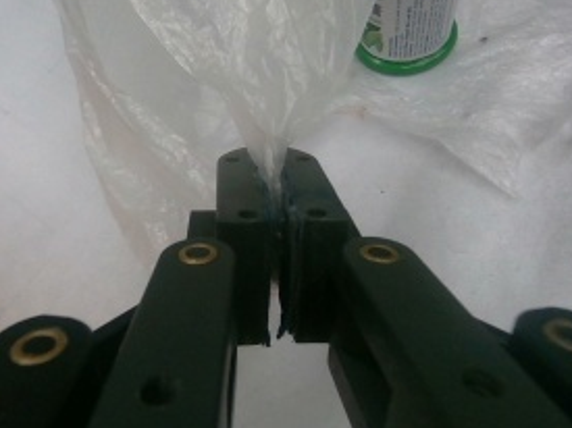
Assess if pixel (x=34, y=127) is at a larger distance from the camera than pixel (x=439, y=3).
yes
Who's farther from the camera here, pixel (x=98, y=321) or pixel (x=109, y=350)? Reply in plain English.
Pixel (x=98, y=321) lies farther out.
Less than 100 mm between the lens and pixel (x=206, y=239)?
yes
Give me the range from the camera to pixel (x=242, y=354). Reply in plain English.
I'd say 140 mm.
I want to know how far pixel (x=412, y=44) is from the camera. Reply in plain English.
Somewhere near 168 mm.
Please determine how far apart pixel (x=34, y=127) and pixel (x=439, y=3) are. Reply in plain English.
I'd say 177 mm.
